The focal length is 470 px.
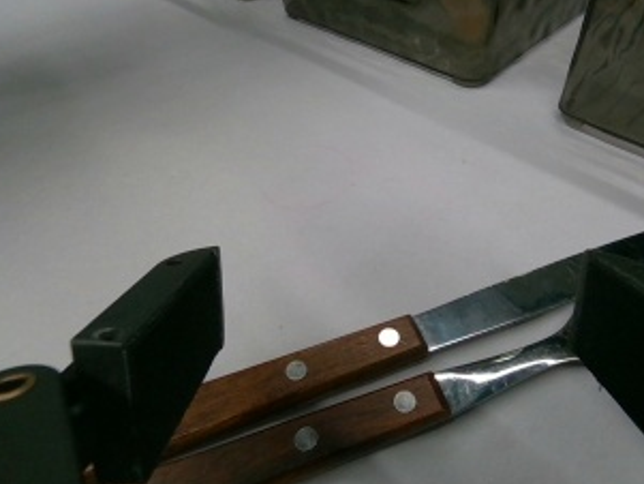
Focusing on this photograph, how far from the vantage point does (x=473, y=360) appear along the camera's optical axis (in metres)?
0.132

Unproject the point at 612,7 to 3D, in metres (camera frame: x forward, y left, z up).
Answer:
(0.152, -0.100, 0.081)

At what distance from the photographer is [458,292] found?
0.147 m

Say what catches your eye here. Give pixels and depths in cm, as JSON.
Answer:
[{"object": "wooden-handled knife", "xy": [454, 328], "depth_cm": 13.6}]

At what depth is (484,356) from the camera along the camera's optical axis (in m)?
0.132

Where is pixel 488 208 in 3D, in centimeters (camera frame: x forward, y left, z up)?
(16.8, -6.2, 1.2)

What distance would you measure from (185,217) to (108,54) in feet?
0.558

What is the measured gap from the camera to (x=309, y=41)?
0.885 feet

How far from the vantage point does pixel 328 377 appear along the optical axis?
0.126 meters

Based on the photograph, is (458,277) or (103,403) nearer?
(103,403)

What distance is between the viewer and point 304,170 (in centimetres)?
19.6

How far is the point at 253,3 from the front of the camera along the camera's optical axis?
316 millimetres

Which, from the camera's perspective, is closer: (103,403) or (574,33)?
(103,403)

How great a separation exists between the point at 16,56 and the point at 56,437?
0.340 meters

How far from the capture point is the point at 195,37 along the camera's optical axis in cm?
29.4

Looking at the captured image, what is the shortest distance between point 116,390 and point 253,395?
65 millimetres

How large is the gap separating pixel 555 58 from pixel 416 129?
0.294 ft
